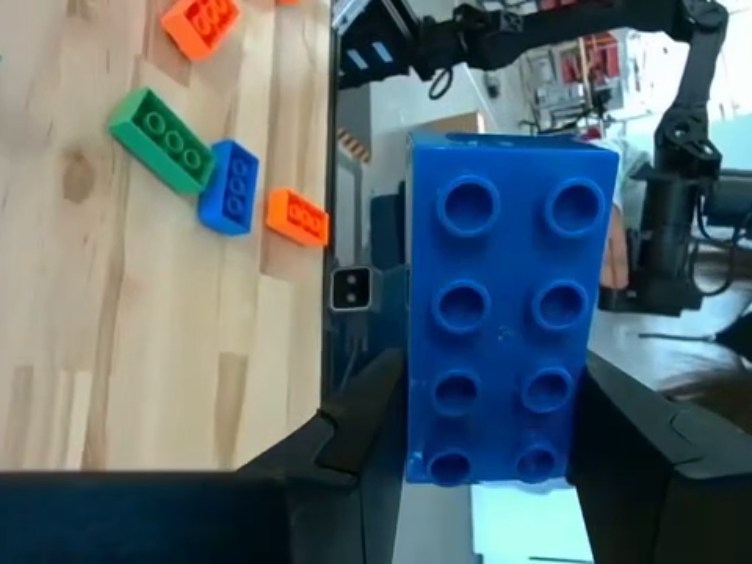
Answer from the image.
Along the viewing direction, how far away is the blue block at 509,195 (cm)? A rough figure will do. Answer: In this image, the depth of the blue block at 509,195 is roughly 9cm.
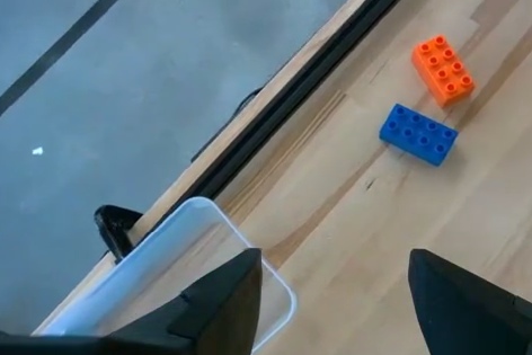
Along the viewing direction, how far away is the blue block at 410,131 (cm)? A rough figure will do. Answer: In this image, the depth of the blue block at 410,131 is roughly 34cm.
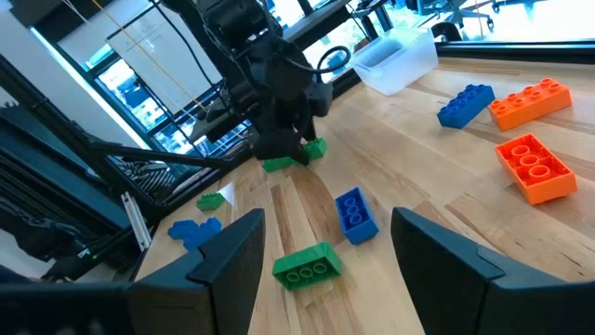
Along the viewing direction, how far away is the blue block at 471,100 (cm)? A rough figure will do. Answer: In this image, the depth of the blue block at 471,100 is roughly 37cm.
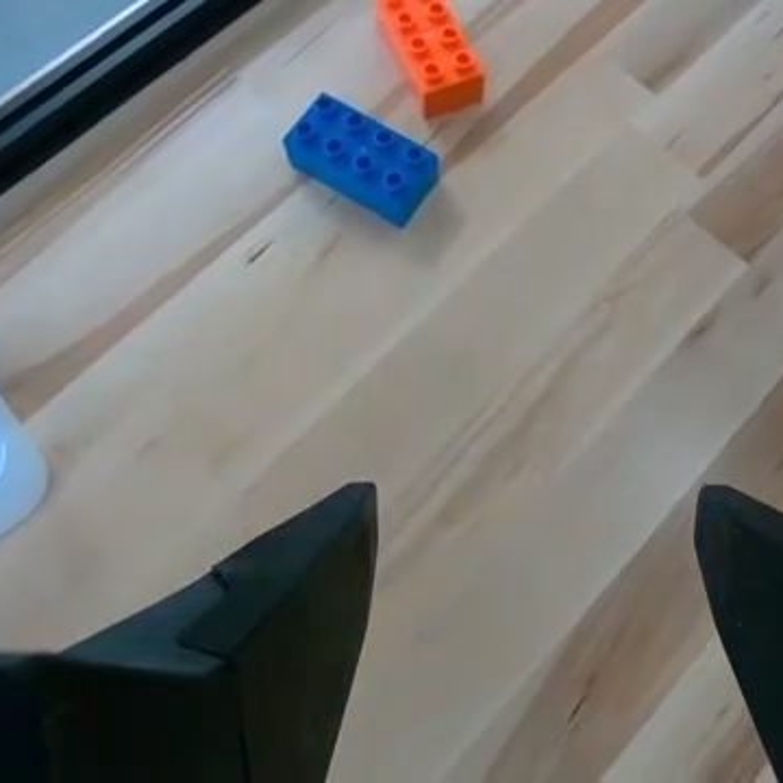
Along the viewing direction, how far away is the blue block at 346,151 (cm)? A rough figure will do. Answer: In this image, the depth of the blue block at 346,151 is roughly 31cm.
